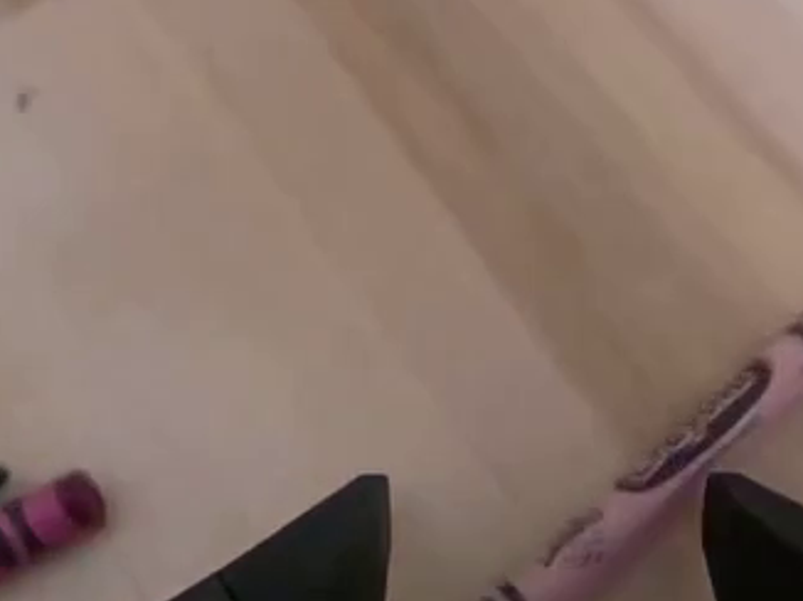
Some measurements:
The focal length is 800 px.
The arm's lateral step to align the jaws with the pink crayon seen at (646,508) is 0.014 m to the right.
